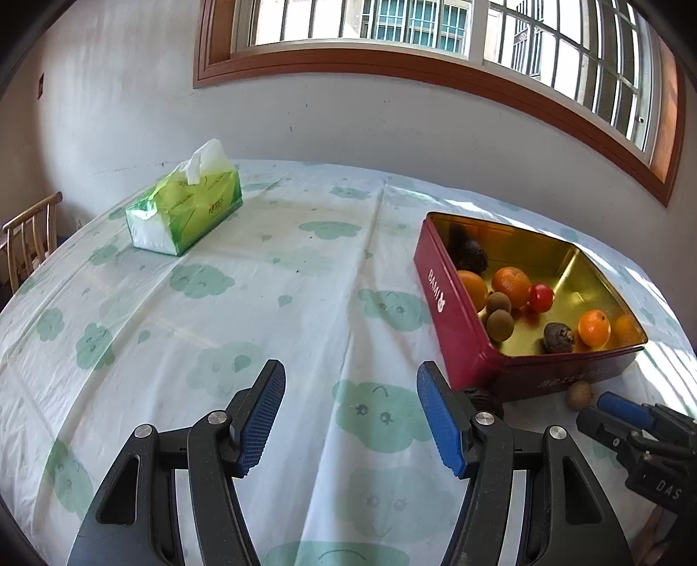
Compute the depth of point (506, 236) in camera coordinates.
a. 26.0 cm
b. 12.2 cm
a

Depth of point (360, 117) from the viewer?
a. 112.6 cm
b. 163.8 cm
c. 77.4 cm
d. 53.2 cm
d

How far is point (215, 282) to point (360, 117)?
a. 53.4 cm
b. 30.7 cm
a

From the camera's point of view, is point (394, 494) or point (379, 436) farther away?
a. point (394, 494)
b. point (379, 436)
b

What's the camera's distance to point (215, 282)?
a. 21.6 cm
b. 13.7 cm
a

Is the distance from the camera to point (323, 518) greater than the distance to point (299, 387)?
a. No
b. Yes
a

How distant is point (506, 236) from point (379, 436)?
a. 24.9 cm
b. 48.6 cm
a

